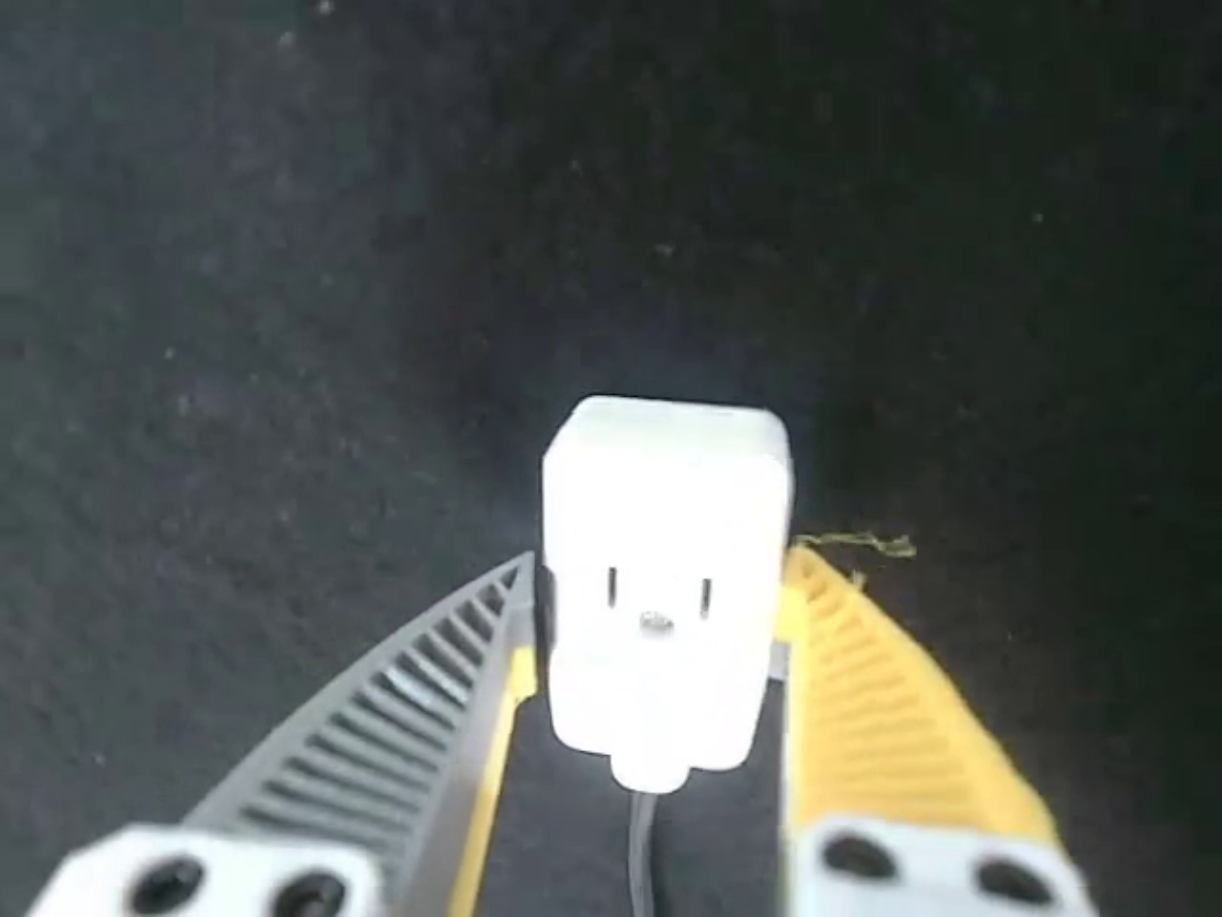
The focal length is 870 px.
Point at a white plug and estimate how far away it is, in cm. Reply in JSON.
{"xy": [669, 495], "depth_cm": 10.7}
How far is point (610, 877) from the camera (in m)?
0.157
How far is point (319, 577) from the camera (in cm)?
13.7
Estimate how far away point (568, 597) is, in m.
0.116
